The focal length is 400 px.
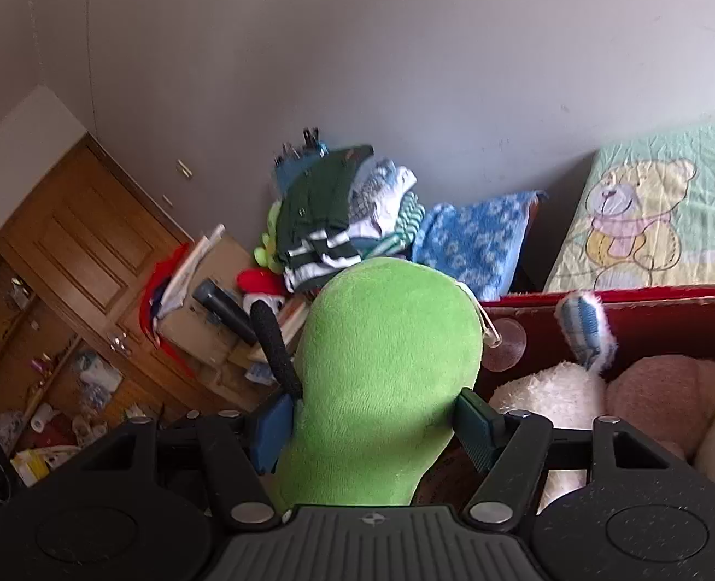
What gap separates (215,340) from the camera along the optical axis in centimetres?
112.5

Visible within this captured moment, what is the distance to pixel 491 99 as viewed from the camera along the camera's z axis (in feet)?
1.904

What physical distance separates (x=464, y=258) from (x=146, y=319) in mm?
999

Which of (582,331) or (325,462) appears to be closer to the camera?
(325,462)

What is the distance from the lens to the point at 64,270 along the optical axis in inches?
75.66

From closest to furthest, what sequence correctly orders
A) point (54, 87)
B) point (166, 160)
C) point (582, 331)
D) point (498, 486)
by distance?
point (498, 486), point (582, 331), point (166, 160), point (54, 87)

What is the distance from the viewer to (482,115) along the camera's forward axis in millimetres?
616

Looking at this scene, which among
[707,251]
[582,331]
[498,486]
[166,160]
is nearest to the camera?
[498,486]

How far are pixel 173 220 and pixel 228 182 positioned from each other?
1133mm

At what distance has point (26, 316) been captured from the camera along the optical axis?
6.342ft

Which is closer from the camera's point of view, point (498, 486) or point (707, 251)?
point (498, 486)

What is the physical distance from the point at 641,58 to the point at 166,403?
2633mm

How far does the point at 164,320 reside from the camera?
3.514 ft

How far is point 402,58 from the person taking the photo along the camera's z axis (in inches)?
23.95

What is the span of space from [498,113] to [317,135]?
444 mm

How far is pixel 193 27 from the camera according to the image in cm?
79.7

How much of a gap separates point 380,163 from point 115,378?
2264mm

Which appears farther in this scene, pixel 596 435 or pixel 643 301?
pixel 643 301

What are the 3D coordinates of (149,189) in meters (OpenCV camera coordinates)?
(-1.226, -0.589, 2.124)

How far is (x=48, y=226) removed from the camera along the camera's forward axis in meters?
1.862

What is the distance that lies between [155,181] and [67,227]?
0.672m

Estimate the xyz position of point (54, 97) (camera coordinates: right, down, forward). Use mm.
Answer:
(-1917, -1206, 1812)

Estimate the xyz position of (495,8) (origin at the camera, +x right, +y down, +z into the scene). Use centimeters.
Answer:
(18.7, -39.4, 44.3)
